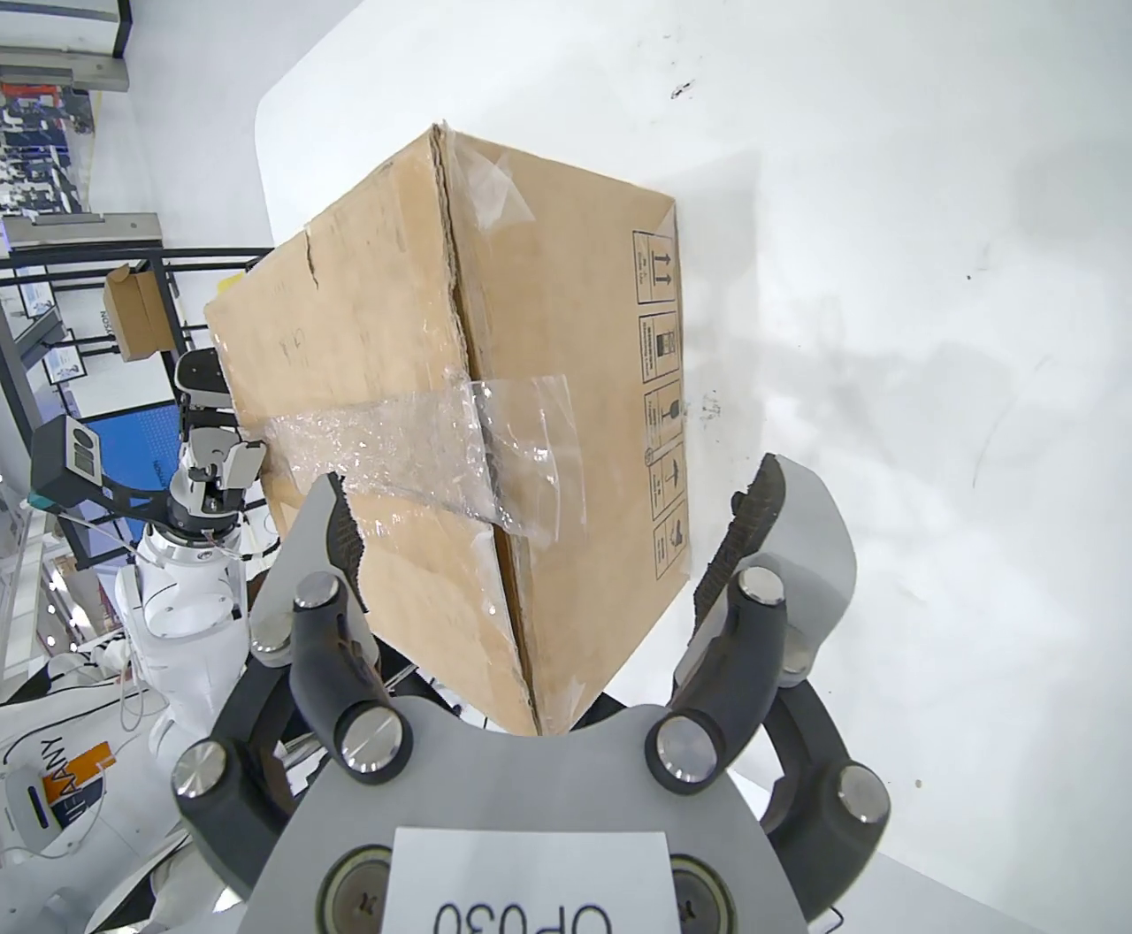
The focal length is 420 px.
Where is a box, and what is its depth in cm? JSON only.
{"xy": [465, 339], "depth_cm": 13.6}
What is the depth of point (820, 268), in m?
0.189
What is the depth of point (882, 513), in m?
0.205
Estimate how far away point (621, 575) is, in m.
0.219
